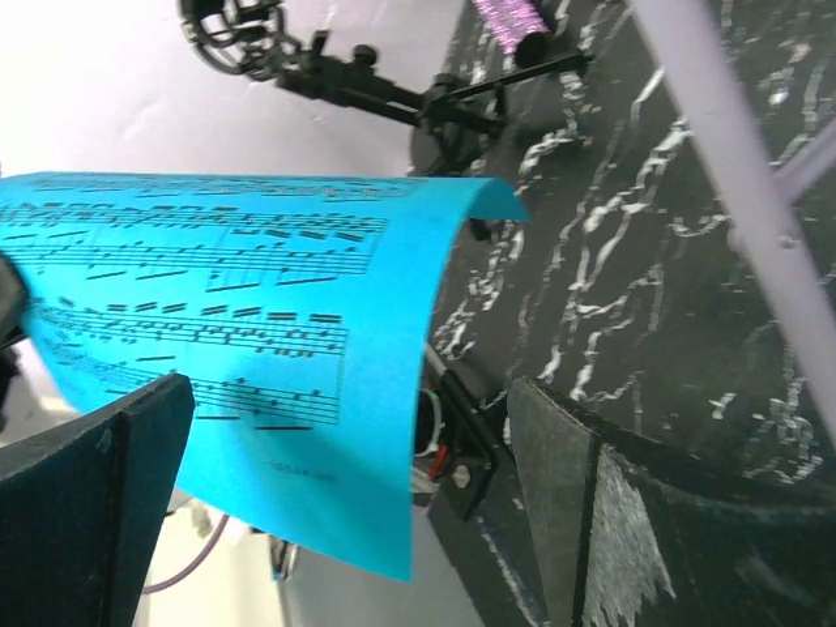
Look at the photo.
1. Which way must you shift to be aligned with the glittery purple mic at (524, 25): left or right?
Right.
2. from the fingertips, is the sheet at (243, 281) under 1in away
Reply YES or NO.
NO.
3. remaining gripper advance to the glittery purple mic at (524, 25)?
403mm.
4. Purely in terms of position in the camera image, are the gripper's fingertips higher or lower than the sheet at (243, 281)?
Lower.
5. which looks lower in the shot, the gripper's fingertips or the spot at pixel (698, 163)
The gripper's fingertips.
